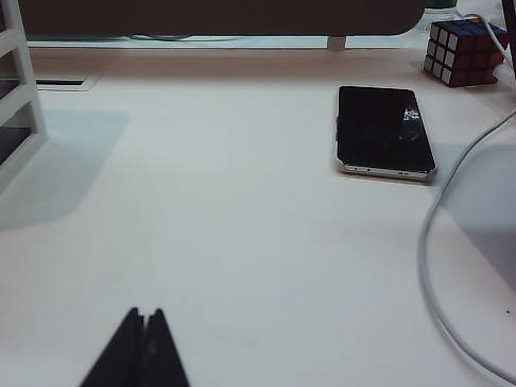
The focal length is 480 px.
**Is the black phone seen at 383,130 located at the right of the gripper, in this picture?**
yes

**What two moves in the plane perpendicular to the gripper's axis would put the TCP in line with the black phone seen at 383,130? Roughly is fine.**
It's 7 inches right and 6 inches down in the gripper's frame.

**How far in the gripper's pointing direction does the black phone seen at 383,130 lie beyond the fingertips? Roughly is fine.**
Around 13 inches forward.

